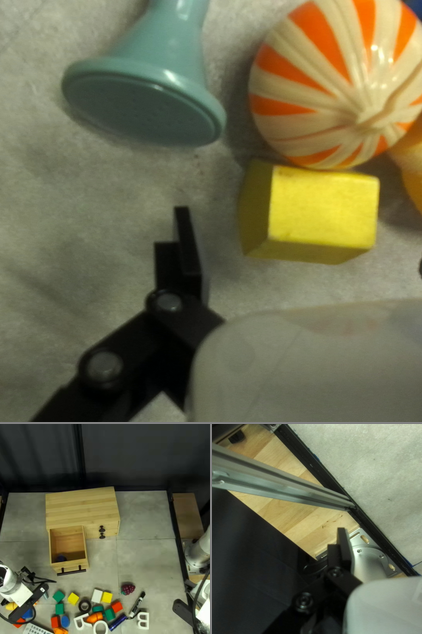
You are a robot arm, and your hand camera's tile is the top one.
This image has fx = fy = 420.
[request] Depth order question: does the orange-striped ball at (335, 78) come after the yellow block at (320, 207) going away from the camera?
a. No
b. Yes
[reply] a
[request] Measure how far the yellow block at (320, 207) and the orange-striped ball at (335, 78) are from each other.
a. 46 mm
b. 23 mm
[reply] a
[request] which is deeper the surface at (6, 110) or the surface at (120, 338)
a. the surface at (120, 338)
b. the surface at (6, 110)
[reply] b
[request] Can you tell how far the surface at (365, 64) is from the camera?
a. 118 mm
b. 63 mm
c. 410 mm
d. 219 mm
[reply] a
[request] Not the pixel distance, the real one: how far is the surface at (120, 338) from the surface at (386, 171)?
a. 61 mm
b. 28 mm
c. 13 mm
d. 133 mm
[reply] d
